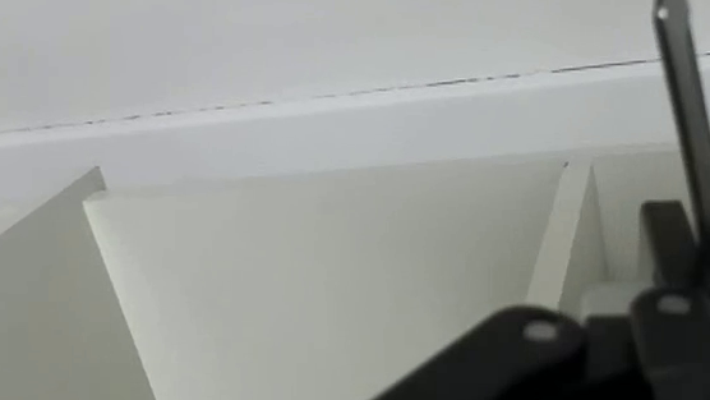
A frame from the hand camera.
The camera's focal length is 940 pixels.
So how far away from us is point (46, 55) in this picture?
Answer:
661 mm from the camera.
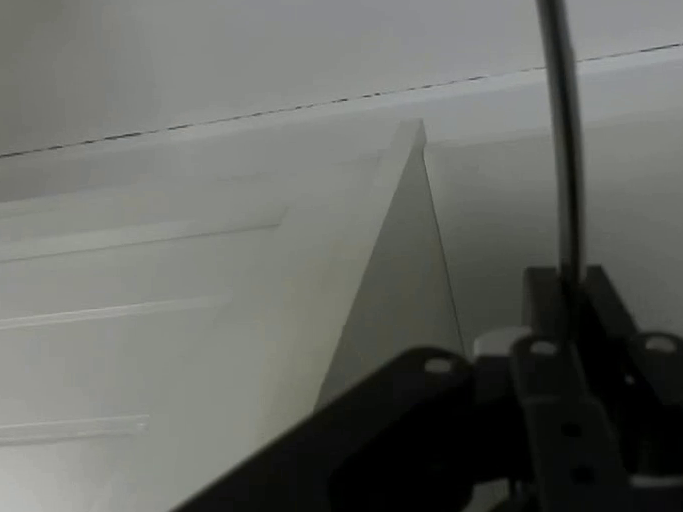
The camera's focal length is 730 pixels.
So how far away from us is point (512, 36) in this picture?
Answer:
469 mm from the camera.
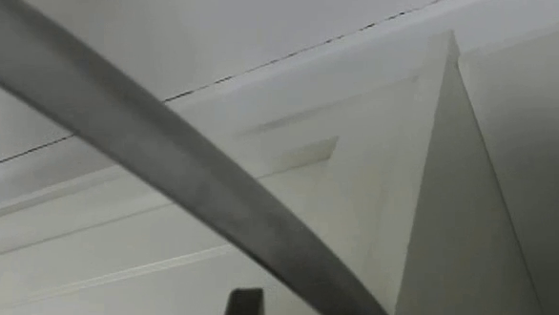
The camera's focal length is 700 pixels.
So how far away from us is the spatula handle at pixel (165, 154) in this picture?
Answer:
122 mm from the camera.
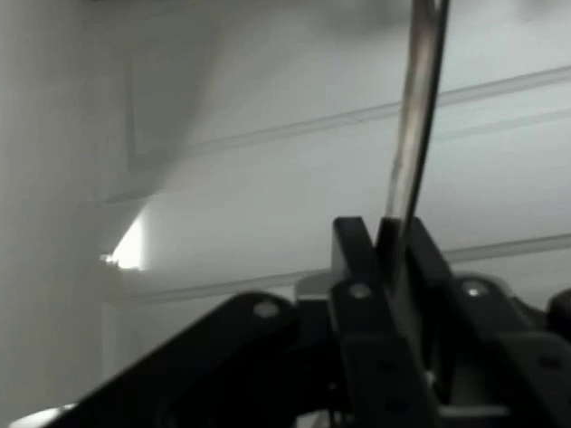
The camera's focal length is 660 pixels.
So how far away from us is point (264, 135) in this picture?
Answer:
645 mm from the camera.
